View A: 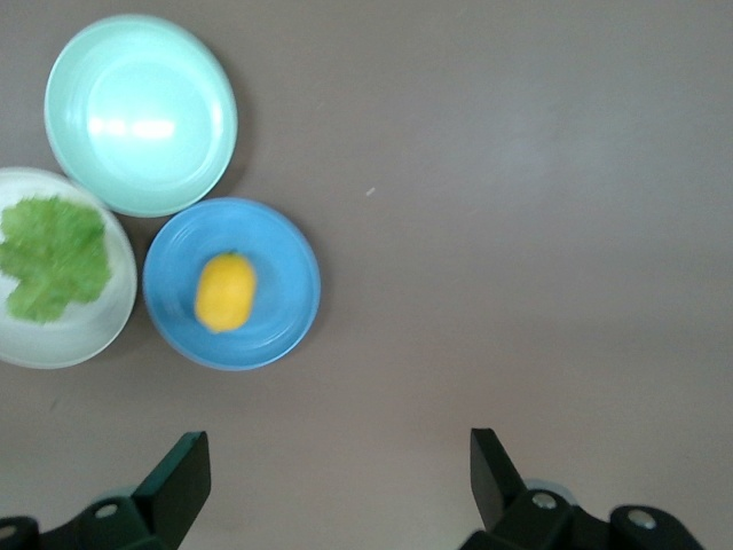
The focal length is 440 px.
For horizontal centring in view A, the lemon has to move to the right.
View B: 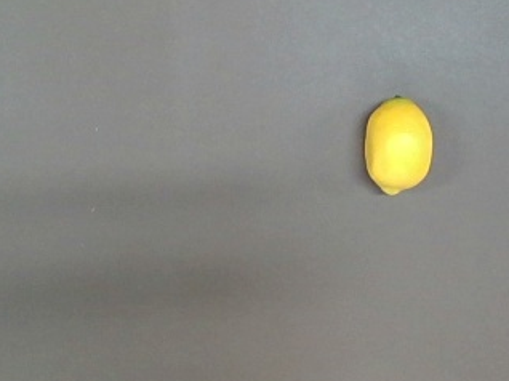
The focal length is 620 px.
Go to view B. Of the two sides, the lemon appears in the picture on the right.
